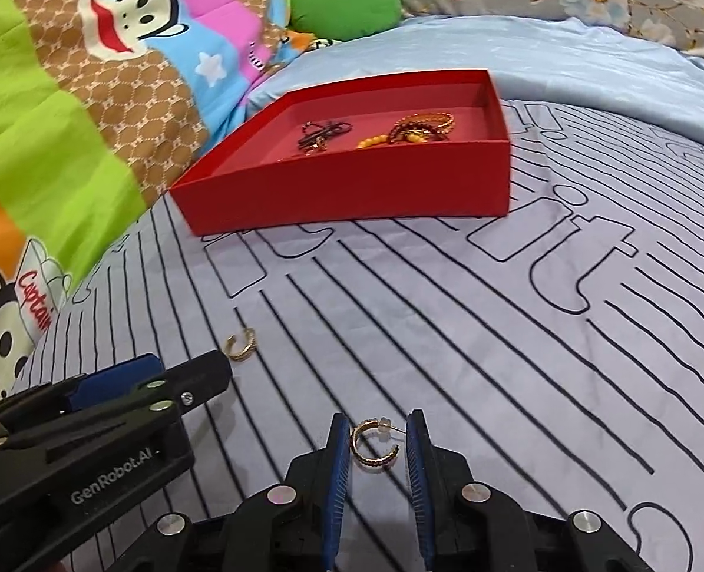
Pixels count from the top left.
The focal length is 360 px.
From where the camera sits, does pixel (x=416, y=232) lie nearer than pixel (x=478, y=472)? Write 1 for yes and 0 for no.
0

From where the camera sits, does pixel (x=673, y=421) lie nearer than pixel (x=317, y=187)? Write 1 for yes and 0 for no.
1

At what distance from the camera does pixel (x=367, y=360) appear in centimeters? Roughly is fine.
About 16 cm.

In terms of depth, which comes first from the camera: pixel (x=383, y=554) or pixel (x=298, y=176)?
Pixel (x=383, y=554) is closer to the camera.

